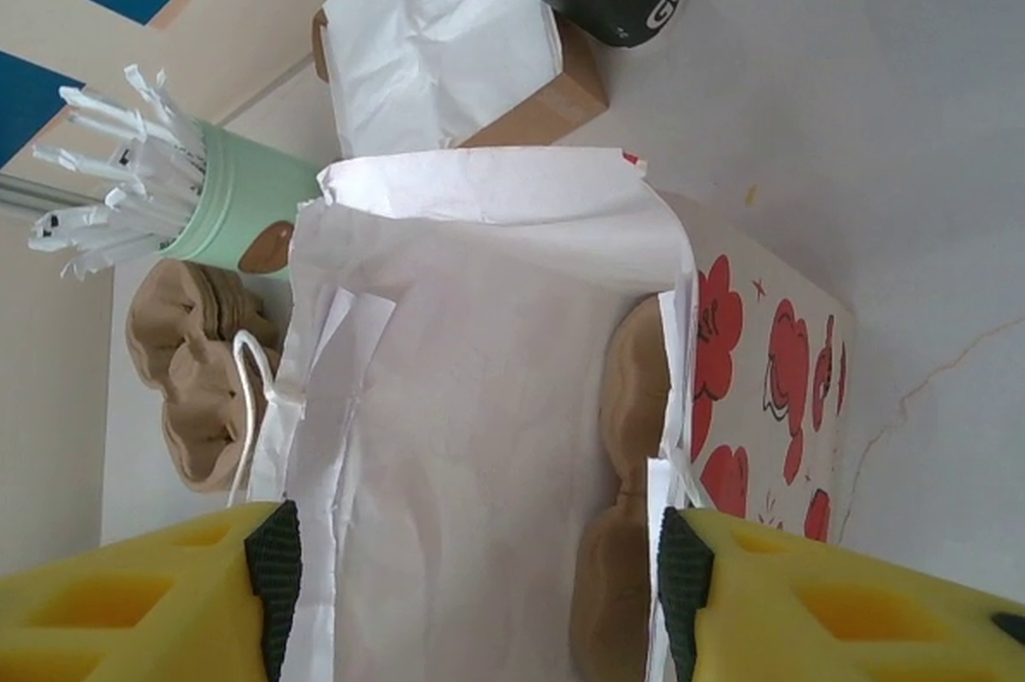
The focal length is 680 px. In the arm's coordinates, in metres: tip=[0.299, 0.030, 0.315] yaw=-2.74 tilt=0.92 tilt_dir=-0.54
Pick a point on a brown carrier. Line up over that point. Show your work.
Brown carrier: at (621, 569)
Where the gripper would land: (764, 492)
Gap right in the image ≈ -0.108 m
Gap up in the image ≈ -0.047 m
Image right, in the arm's axes = (cos(yaw), sin(yaw)) = (cos(-2.74), sin(-2.74)) = (-0.920, -0.391)
Image up, in the arm's axes = (-sin(yaw), cos(yaw)) = (0.391, -0.920)
Move = gap right × image right + gap up × image up = -0.108 × (-0.920, -0.391) + (-0.047) × (0.391, -0.920) = (0.081, 0.085) m
Goal = tip + move = (0.299, 0.030) + (0.081, 0.085) = (0.380, 0.115) m
Distance to move = √(0.081² + 0.085²) = 0.117 m
Lined up already (within 0.02 m)? 0.117 ≥ 0.02, so no
